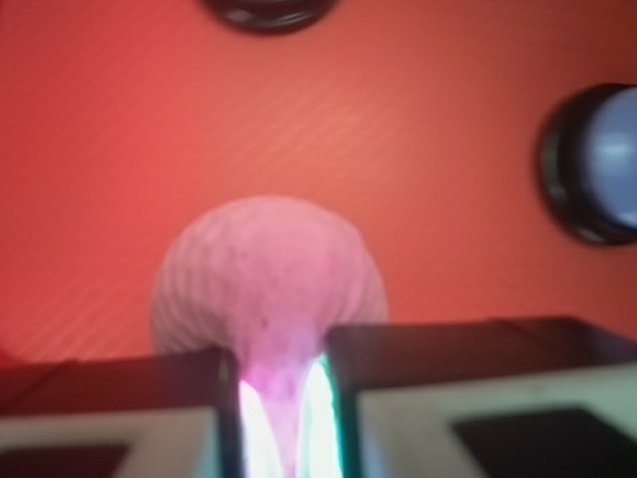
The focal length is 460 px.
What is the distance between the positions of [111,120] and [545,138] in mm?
243

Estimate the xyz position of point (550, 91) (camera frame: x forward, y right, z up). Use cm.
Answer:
(26.6, 13.5, 8.6)

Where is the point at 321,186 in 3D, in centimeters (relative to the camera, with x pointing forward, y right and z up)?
(25.5, 0.2, 2.9)

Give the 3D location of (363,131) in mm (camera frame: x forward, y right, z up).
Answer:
(257, 26, 60)

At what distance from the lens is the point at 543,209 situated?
10.46 inches

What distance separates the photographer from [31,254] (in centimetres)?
24.0

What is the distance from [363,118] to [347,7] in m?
0.06

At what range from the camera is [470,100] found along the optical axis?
262 millimetres

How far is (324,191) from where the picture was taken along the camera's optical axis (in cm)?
25.5

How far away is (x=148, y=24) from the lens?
24.4cm

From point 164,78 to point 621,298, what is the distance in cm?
29.3

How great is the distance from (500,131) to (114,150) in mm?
218

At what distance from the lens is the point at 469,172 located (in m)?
0.26

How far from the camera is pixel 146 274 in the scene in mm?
246

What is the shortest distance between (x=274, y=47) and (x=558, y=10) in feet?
0.56

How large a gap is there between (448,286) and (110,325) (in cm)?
18.9

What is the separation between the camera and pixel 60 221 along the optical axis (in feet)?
0.79

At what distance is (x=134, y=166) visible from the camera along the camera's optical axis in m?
0.25
